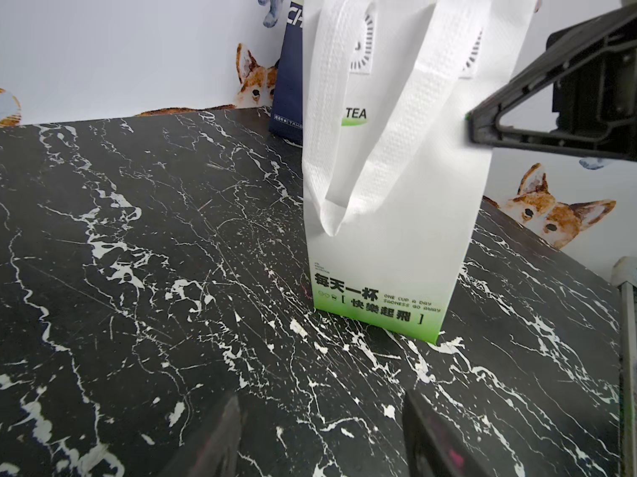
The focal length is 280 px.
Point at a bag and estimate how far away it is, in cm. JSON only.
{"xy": [392, 244], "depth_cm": 20.6}
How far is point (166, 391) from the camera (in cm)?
20.5
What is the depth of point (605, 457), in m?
0.270
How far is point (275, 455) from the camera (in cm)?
19.8
